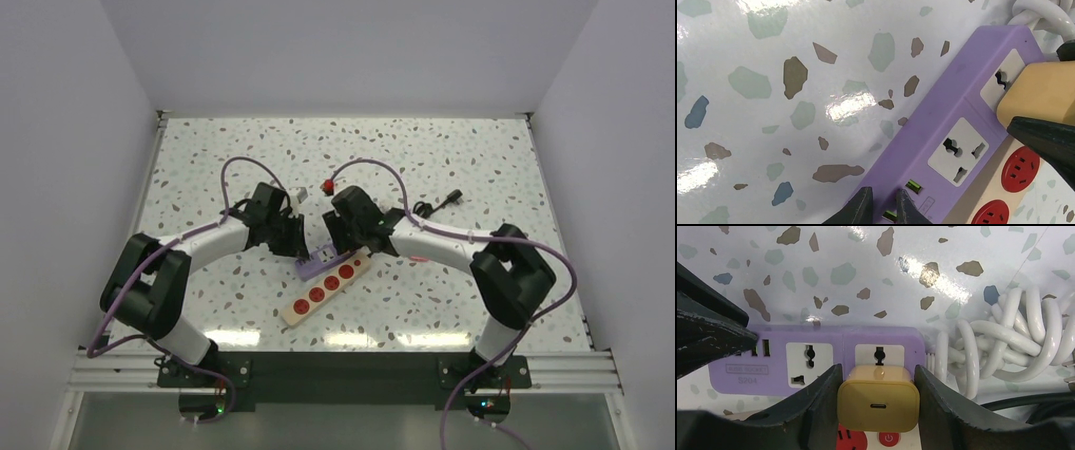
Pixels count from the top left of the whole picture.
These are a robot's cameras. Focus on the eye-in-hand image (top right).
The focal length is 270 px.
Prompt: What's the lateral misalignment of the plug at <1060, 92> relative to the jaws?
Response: right 8.5 cm

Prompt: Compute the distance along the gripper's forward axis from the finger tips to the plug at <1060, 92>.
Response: 2.2 cm

